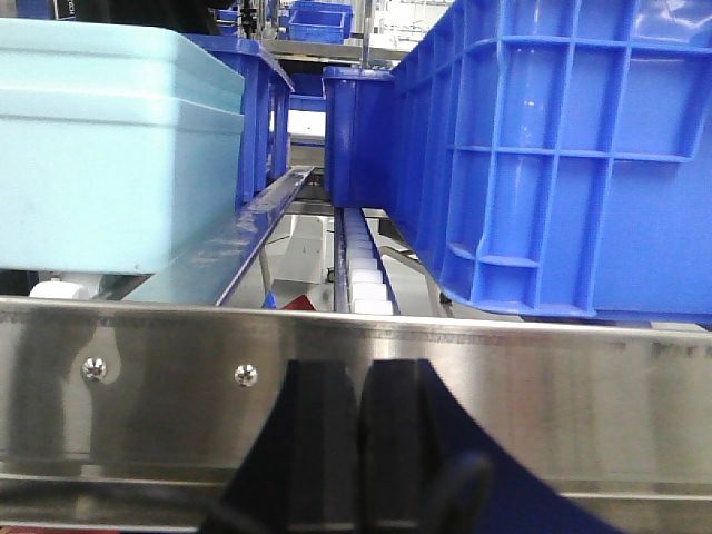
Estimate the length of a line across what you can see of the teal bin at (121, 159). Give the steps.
Physical size ≈ 12.6 cm
Edge pixels: (121, 26), (121, 273)
Size in pixels = 273 - 26 = 247 px
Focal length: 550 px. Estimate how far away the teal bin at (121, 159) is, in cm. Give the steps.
Depth = focal length × physical size / size in pixels = 550 × 12.6 / 247 = 28.1 cm
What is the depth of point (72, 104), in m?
0.277
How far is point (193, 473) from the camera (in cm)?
22.0
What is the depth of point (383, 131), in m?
0.663
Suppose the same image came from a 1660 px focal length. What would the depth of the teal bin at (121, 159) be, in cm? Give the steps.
Depth = focal length × physical size / size in pixels = 1660 × 12.6 / 247 = 84.7 cm
